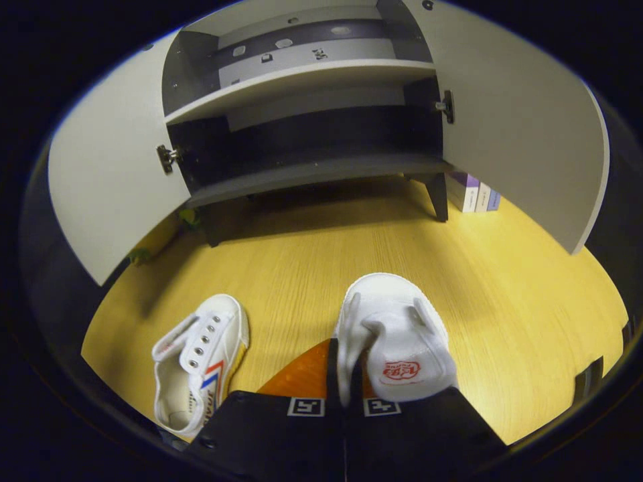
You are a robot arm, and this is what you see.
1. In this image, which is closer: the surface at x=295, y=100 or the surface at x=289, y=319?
The surface at x=289, y=319 is closer to the camera.
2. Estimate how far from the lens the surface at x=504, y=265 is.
The surface at x=504, y=265 sits about 22.7 centimetres away.
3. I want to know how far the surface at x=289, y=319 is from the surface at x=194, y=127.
Straight line: 45.3 centimetres.
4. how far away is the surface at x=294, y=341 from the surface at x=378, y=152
Roughly 35.8 centimetres.
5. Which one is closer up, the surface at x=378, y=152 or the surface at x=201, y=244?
The surface at x=378, y=152 is closest.
